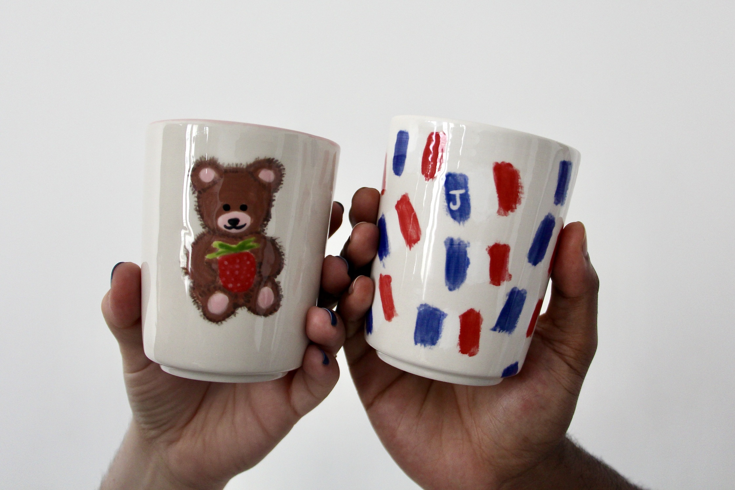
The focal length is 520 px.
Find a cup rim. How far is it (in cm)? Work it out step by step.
Position in the image: (241, 123)
Edges: (148, 123), (338, 145)
Apparent size = √((338 - 148)² + (145 - 123)²) = 191 px
True size ≈ 7.4 cm
Distance from the camera = focal length · true size / apparent size = 520 · 7.4 / 191 = 20.1 cm
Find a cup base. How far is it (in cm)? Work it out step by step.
Position in the image: (438, 374)
Edges: (378, 356), (498, 383)
Apparent size = √((498 - 378)² + (383 - 356)²) = 123 px
True size ≈ 5.3 cm
Distance from the camera = focal length · true size / apparent size = 520 · 5.3 / 123 = 22.4 cm
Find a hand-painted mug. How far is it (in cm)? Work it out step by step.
Position in the image: (464, 246)
Edges: (440, 378), (486, 125)
Apparent size = √((486 - 440)² + (378 - 125)²) = 257 px
True size ≈ 10.7 cm
Distance from the camera = focal length · true size / apparent size = 520 · 10.7 / 257 = 21.6 cm
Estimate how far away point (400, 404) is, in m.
0.295
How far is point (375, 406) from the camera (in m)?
0.300
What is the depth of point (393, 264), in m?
0.231
